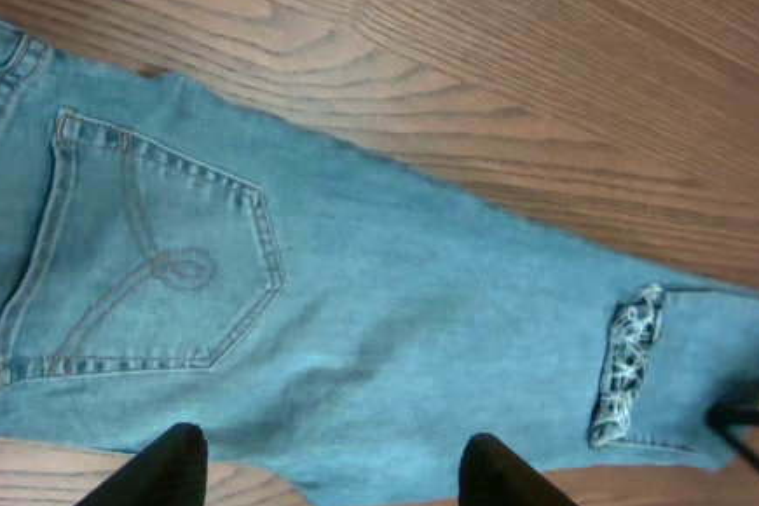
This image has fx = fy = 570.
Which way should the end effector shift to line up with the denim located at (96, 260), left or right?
left
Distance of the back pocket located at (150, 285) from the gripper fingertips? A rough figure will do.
24 centimeters
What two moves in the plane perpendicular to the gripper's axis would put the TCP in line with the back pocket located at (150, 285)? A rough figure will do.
10 centimeters to the left, 8 centimeters down
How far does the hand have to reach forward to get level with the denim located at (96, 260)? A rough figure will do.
19 centimeters
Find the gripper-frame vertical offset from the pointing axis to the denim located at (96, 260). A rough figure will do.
6 centimeters down
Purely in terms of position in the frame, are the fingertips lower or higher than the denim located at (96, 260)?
lower
